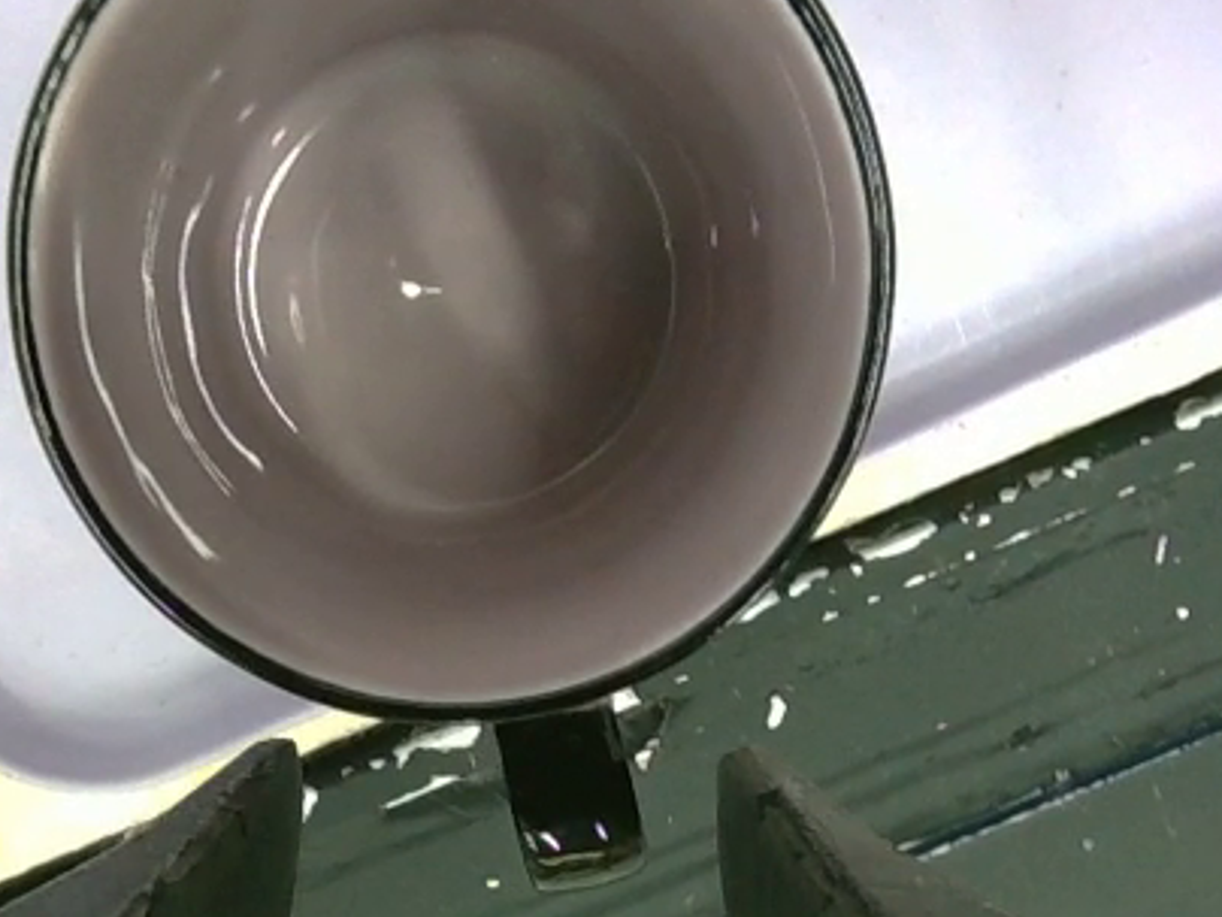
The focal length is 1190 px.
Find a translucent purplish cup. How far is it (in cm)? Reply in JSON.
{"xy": [443, 258], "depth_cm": 19.1}
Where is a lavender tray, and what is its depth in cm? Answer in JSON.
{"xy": [1214, 77], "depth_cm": 19.6}
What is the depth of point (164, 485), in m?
0.133
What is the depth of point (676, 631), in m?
0.131
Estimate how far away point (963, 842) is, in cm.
23.1
